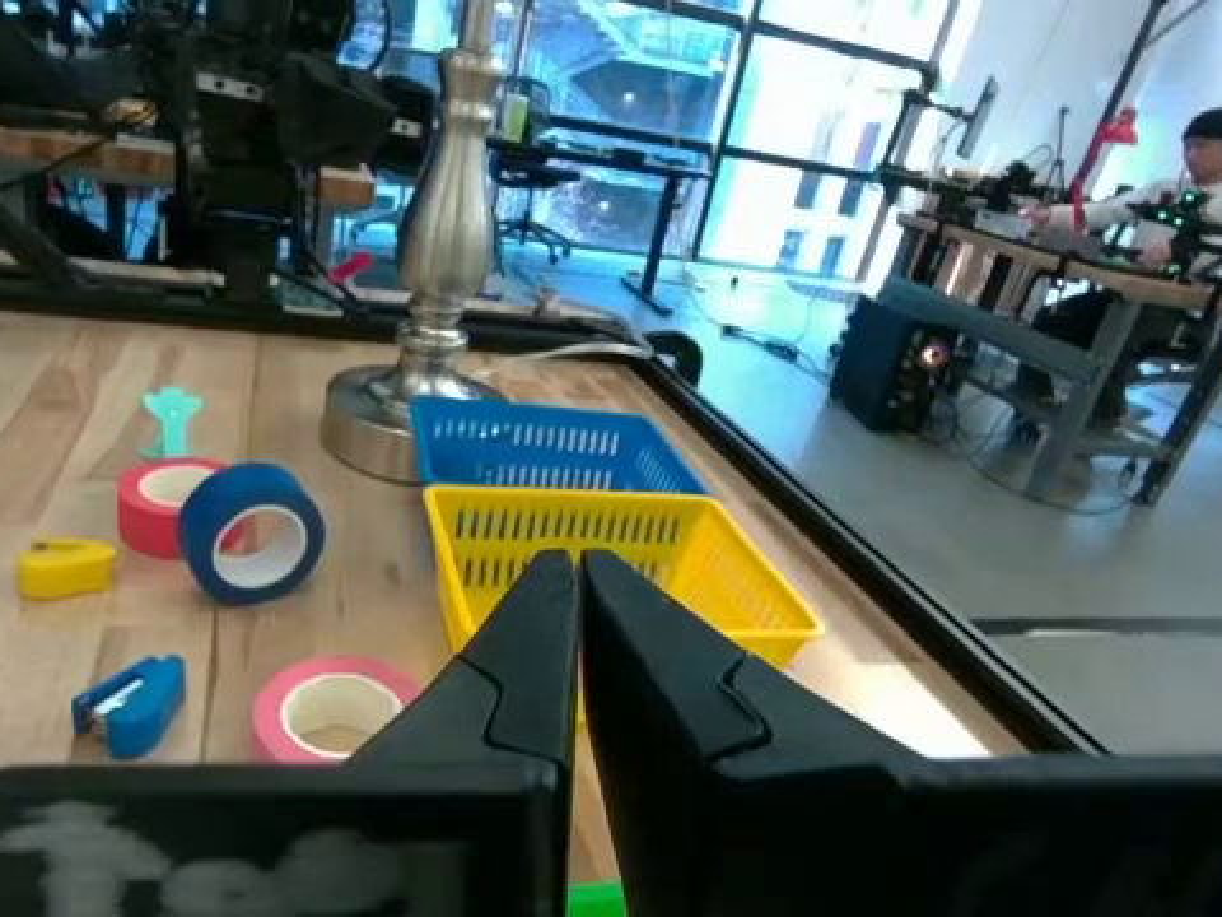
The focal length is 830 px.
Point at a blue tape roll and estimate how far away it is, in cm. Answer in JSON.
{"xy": [255, 487], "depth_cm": 36.0}
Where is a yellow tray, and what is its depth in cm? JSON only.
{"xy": [668, 533], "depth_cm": 42.7}
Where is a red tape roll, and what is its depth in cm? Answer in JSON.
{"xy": [159, 482], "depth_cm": 42.4}
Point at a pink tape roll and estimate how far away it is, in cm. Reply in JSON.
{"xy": [334, 691], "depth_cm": 31.0}
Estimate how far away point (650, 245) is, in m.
4.770
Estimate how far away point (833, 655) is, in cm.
42.4
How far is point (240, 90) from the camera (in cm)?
50.5
